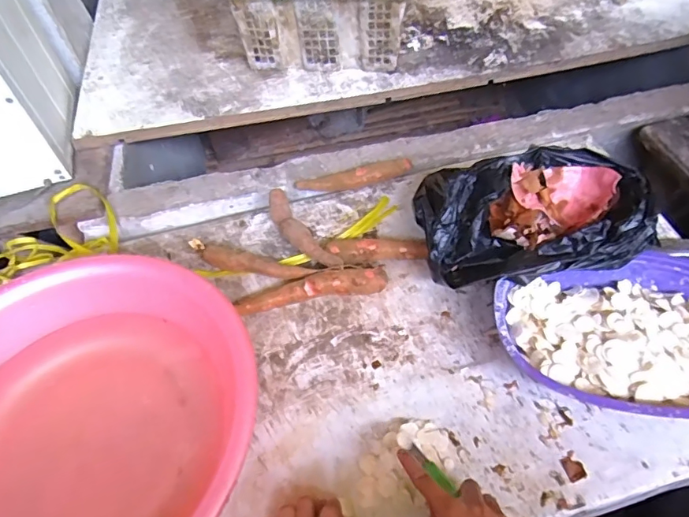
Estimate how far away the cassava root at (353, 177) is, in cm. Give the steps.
Opposite edges: (299, 189), (411, 162)
Actual size: about 19.7 cm
Apparent size = sqrt((411 - 299)^2 + (189 - 162)^2) = 115 px
Focal length: about 480 px
Distance = focal length * actual size / apparent size = 480 * 19.7 / 115 = 82.2 cm
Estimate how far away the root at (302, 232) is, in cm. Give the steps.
Opposite edges: (271, 190), (337, 267)
Actual size: about 15.7 cm
Apparent size = sqrt((337 - 271)^2 + (267 - 190)^2) = 101 px
Distance = focal length * actual size / apparent size = 480 * 15.7 / 101 = 74.6 cm
